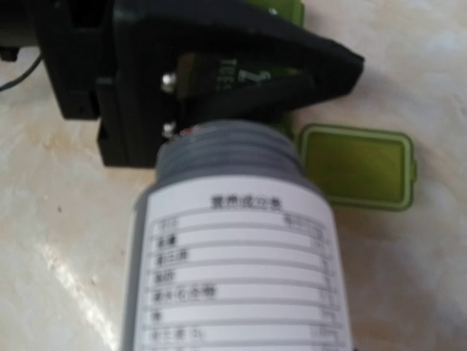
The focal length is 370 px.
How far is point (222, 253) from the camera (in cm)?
6.5
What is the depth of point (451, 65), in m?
0.148
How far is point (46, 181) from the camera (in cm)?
16.6
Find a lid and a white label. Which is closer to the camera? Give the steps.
Lid: pixel (362, 167), depth ~ 12.4 cm
White label: pixel (241, 273), depth ~ 6.3 cm
Comparison: 6.3 < 12.4
Closer: white label
